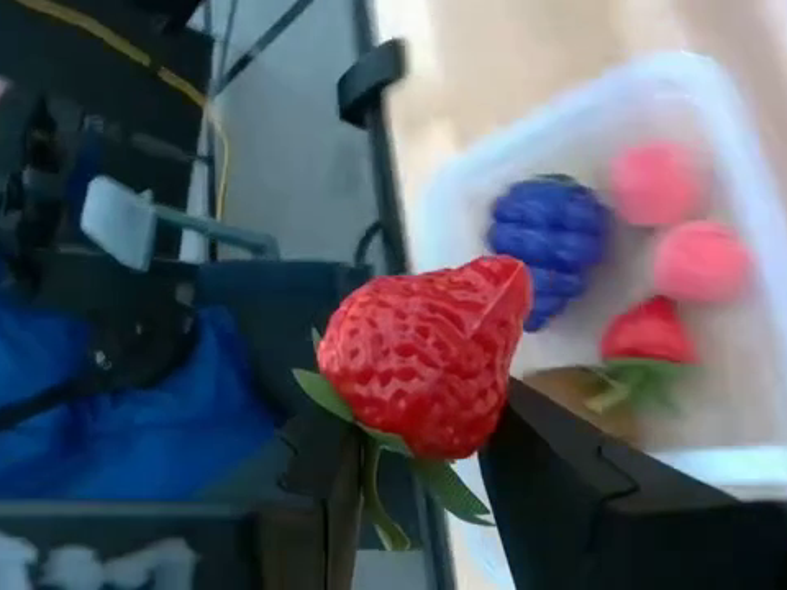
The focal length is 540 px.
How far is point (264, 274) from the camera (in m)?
0.824
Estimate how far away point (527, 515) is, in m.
0.078
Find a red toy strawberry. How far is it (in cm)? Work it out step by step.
Pixel: (645, 346)
Edges: (631, 309), (644, 397)
Size in pixels = √((644 − 631)² + (397 − 309)²) = 89 px
Physical size ≈ 3.3 cm
Distance = focal length × physical size ÷ size in pixels = 540 × 3.3 ÷ 89 = 20.0 cm
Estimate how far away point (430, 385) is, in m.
0.079
